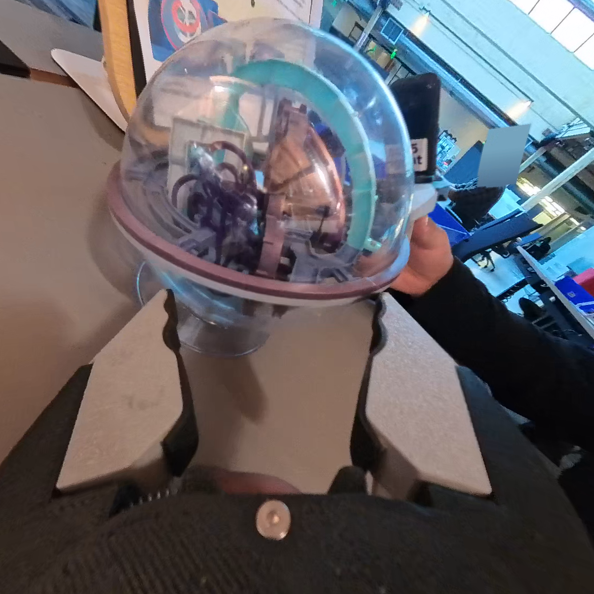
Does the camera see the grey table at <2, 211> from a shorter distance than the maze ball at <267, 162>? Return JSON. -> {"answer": false}
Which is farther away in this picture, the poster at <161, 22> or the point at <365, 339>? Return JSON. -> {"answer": "point at <365, 339>"}
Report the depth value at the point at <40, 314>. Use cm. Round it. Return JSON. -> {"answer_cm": 15}
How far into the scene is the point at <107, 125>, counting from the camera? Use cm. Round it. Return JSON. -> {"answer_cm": 30}
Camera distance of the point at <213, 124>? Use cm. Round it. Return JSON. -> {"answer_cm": 12}
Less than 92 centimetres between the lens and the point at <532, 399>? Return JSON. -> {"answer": true}
